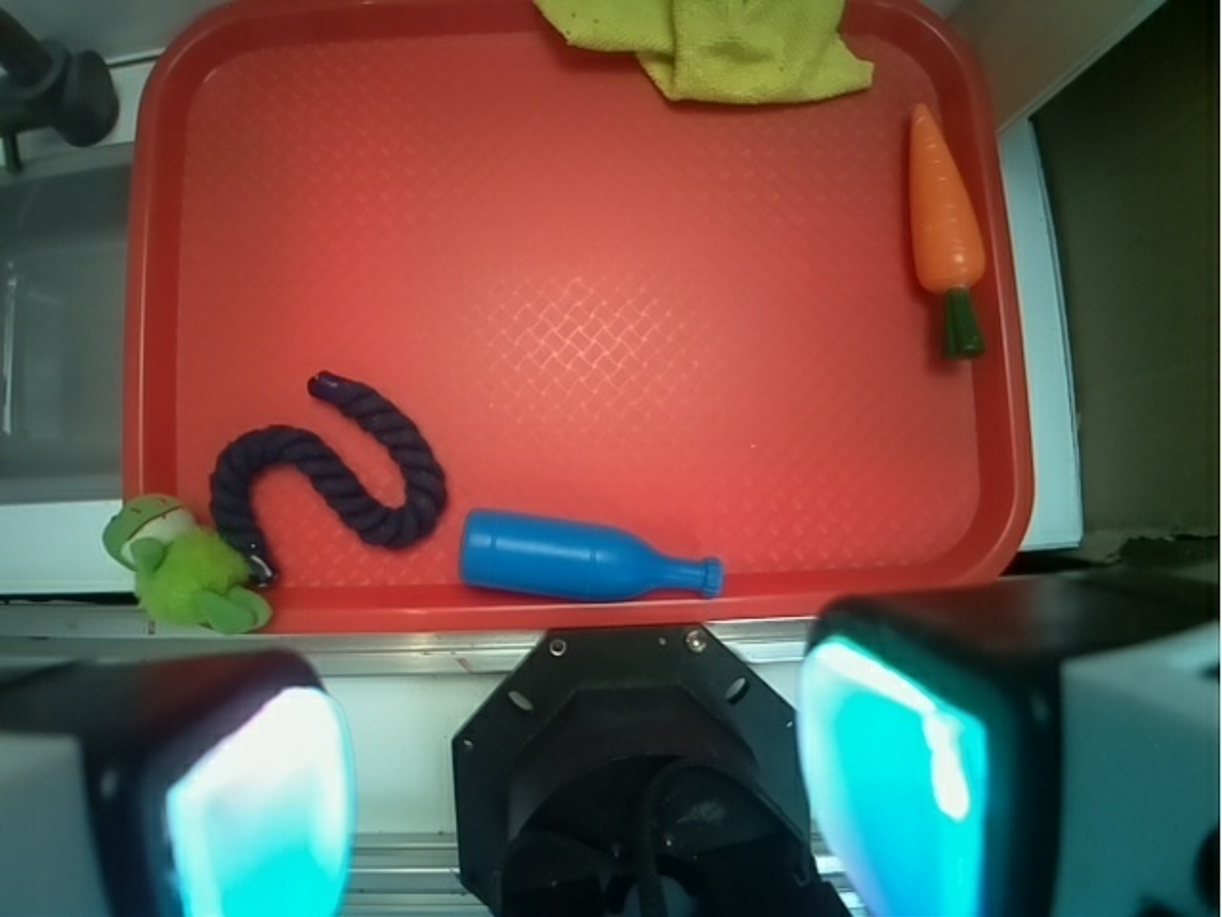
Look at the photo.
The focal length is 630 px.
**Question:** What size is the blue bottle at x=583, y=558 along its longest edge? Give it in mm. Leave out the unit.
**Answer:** 103

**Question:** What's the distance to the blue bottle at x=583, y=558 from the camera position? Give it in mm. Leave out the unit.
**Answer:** 243

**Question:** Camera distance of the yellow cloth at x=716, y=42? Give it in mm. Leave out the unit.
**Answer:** 260

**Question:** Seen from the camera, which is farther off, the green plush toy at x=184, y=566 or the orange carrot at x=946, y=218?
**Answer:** orange carrot

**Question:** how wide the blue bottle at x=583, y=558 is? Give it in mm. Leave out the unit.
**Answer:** 29

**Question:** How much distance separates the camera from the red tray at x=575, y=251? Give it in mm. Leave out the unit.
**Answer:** 273

